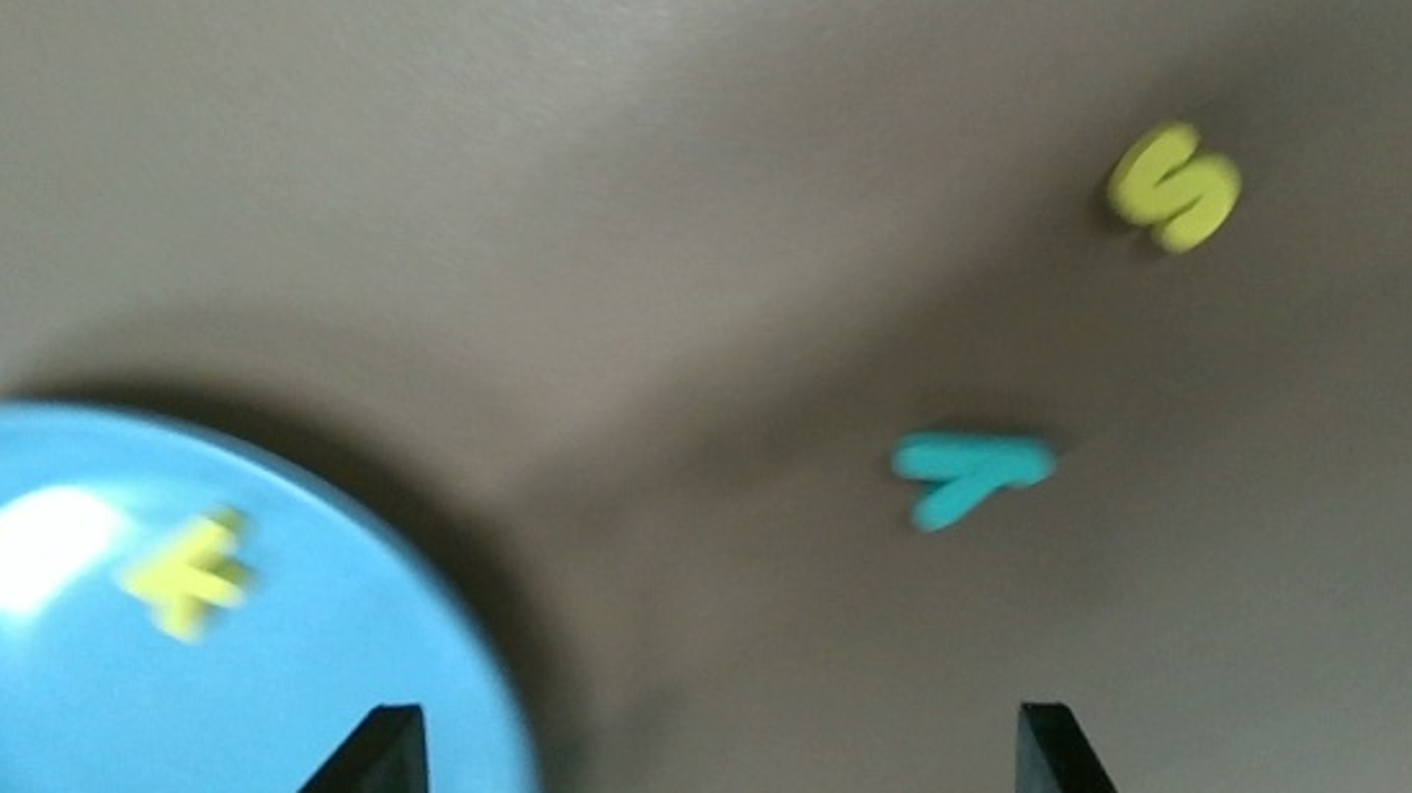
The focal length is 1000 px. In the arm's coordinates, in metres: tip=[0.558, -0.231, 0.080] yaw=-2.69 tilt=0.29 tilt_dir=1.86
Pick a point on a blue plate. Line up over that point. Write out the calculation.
Blue plate: pixel (181, 614)
Spot straight below the gripper: (762, 472)
Offset right in the picture ≈ -0.147 m
Offset up in the picture ≈ -0.032 m
Picture right, in the arm's axes = (cos(yaw), sin(yaw)) = (cos(-2.69), sin(-2.69)) = (-0.900, -0.436)
Picture up, in the arm's axes = (-sin(yaw), cos(yaw)) = (0.436, -0.900)
Move = offset right × picture right + offset up × picture up = -0.147 × (-0.900, -0.436) + (-0.032) × (0.436, -0.900) = (0.118, 0.093) m
New position = tip + move = (0.558, -0.231) + (0.118, 0.093) = (0.676, -0.138) m
Distance to move = √(0.118² + 0.093²) = 0.150 m
Lined up to begin with (within 0.02 m)? 0.150 ≥ 0.02, so no
